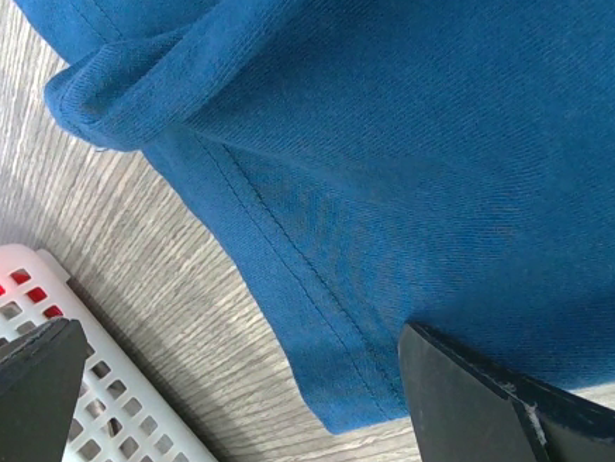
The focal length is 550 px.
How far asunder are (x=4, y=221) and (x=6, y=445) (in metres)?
0.190

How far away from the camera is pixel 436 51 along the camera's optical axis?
0.351 feet

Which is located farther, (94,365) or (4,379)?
(94,365)

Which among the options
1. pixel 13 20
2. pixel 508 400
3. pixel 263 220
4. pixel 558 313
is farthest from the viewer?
pixel 13 20

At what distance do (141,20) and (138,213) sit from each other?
0.230 feet

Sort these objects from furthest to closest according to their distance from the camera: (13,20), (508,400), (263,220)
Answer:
(13,20), (263,220), (508,400)

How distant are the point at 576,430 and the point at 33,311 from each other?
206 millimetres

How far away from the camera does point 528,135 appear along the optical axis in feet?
0.352

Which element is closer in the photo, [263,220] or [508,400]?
[508,400]

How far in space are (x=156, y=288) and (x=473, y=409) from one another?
14.2cm

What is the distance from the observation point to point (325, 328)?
0.535 feet

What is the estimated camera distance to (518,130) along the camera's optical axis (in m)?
0.108

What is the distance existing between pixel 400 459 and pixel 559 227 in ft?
0.362

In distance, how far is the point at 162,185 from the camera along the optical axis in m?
0.179

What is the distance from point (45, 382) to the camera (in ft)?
0.373

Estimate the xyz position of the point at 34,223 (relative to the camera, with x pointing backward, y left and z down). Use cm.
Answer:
(-24.0, 12.4, -0.4)

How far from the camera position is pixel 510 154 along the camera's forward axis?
0.363 ft

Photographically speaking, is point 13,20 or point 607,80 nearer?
point 607,80

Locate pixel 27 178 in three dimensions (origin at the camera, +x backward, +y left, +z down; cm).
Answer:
(-22.3, 11.8, -2.2)

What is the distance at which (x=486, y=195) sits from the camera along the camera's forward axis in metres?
0.117

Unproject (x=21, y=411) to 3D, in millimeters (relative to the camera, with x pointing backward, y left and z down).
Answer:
(-101, 56, 35)

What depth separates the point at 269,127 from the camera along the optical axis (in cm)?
12.7
